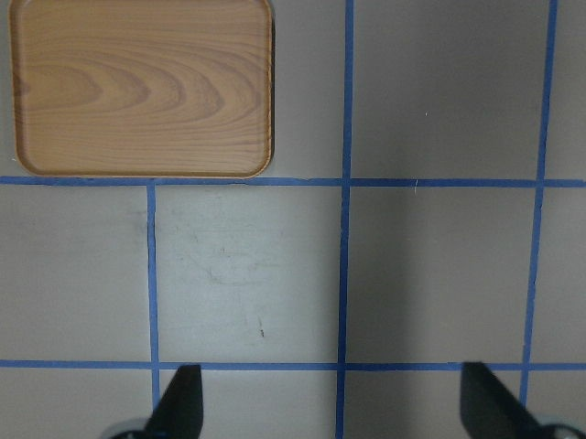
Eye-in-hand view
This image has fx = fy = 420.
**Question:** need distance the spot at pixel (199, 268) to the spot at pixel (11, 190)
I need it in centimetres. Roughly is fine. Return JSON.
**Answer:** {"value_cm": 25}

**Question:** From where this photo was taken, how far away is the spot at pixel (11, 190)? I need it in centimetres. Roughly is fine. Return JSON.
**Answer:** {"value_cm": 52}

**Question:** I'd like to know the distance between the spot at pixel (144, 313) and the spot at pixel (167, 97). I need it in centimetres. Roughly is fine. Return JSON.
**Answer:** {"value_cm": 27}

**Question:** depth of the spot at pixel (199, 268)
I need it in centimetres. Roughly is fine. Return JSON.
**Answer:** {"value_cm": 53}

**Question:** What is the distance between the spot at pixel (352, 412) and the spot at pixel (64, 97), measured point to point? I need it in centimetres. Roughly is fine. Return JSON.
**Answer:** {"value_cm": 54}

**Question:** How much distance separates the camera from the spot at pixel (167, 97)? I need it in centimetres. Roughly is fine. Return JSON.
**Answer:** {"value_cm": 51}

